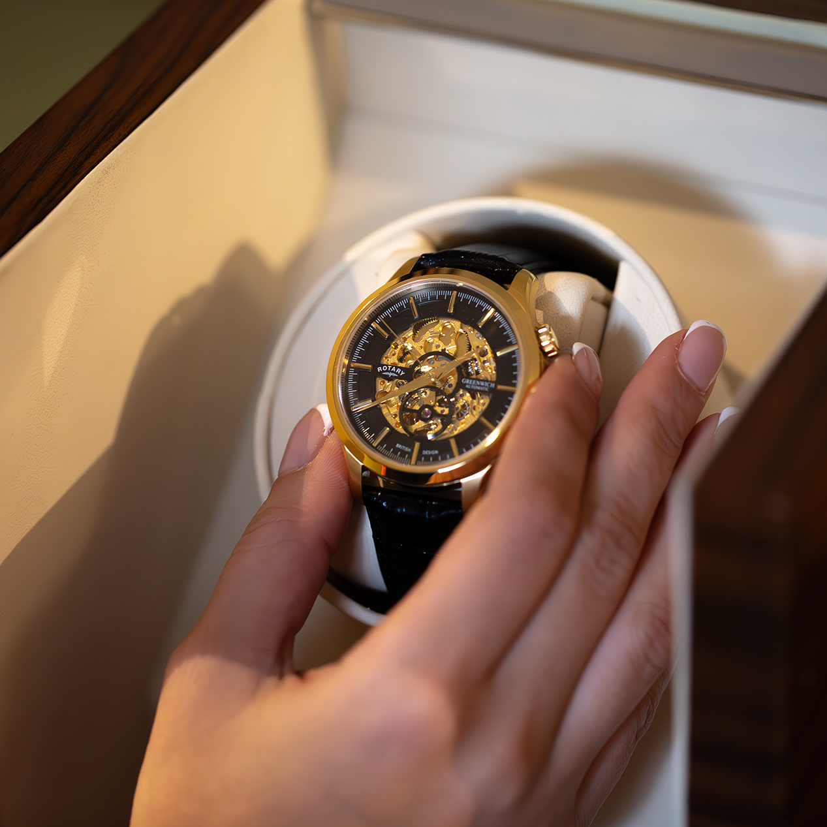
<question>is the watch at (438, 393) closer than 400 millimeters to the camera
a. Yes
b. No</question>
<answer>a</answer>
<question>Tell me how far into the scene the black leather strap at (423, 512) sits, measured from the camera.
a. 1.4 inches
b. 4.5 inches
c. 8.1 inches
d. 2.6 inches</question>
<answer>c</answer>
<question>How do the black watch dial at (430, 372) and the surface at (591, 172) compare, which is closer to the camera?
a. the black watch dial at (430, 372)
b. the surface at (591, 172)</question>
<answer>a</answer>
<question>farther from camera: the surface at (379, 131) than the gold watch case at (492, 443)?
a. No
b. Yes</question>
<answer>b</answer>
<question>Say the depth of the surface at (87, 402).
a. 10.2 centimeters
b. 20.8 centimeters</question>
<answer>b</answer>
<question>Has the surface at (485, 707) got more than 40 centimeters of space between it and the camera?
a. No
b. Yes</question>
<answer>a</answer>
